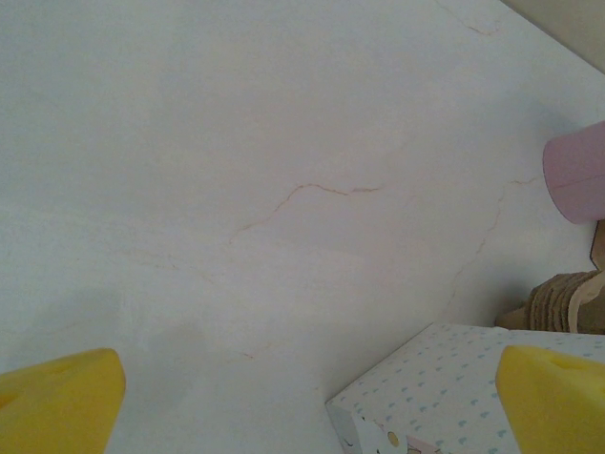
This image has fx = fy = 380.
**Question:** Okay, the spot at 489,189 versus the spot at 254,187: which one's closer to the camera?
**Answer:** the spot at 254,187

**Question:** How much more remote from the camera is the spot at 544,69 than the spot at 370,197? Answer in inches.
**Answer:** 7.1 inches

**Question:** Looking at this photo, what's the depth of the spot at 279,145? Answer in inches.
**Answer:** 9.9 inches

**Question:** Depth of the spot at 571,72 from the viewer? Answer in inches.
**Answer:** 19.5 inches

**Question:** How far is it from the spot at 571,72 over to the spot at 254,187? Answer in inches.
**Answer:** 19.8 inches

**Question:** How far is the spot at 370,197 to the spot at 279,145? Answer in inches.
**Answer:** 3.2 inches

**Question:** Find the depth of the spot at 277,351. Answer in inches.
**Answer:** 8.8 inches

